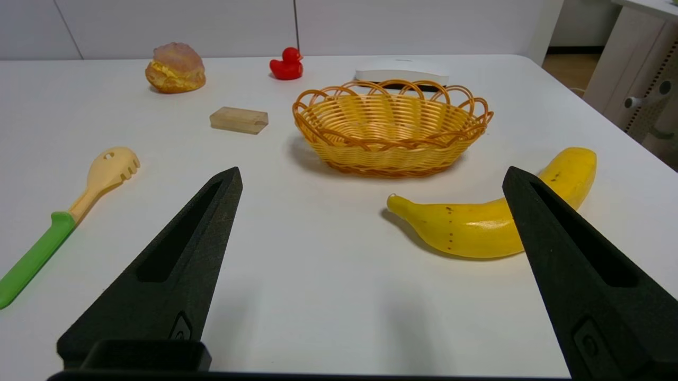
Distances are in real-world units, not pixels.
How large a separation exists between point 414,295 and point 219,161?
24.0 centimetres

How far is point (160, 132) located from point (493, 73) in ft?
1.59

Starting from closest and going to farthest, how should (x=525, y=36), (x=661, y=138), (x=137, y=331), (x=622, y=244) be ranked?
1. (x=137, y=331)
2. (x=622, y=244)
3. (x=525, y=36)
4. (x=661, y=138)

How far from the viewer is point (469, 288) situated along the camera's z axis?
0.22 meters

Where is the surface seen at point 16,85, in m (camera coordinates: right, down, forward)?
(-0.513, -0.169, 0.539)

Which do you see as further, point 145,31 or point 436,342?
point 145,31

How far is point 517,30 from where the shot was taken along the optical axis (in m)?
0.58

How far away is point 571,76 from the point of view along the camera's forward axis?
7.686 ft

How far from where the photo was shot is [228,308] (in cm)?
21.6

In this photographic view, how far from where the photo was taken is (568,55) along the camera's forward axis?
266.2 centimetres

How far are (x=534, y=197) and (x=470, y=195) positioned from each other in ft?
0.70

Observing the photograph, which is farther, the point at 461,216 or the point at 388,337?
the point at 461,216

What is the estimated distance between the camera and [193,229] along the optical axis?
0.09 m

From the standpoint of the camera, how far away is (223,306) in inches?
8.54

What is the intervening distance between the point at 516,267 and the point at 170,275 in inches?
8.93

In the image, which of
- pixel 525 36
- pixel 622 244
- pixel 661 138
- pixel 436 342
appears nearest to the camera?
pixel 436 342

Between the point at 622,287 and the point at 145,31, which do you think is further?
the point at 145,31

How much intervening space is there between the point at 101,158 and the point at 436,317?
1.072 feet

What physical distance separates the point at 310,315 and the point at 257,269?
54 mm

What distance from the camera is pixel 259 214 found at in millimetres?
287

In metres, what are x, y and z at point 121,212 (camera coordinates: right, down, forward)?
(-0.190, 0.017, 0.294)

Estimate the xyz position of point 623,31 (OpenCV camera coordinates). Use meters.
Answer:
(1.037, -0.594, 1.254)

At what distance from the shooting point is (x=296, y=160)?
35.3cm
